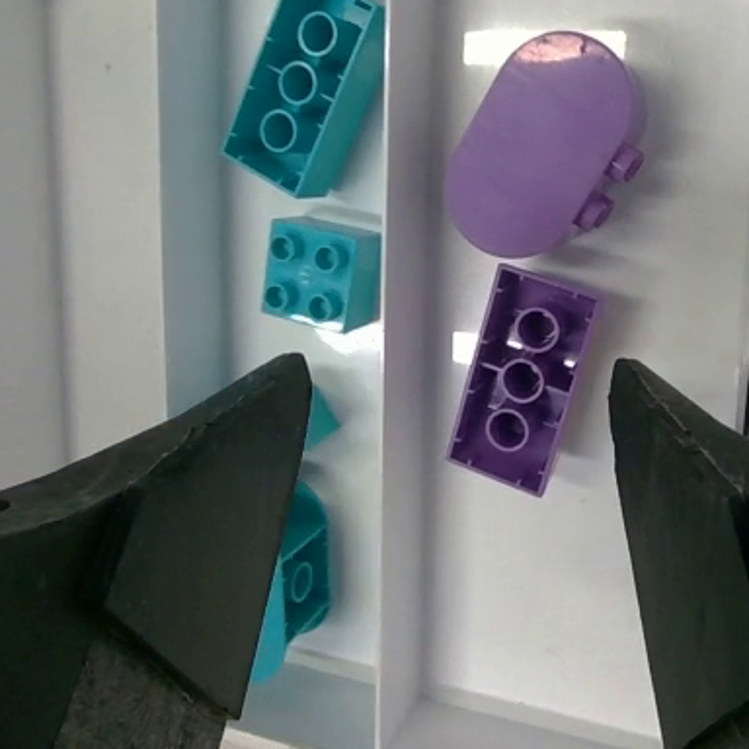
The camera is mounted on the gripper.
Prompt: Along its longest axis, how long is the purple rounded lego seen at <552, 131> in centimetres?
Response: 6.2 cm, roughly.

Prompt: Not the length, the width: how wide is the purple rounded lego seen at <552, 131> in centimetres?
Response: Just about 3.9 cm.

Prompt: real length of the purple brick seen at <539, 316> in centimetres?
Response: Best guess, 6.3 cm.

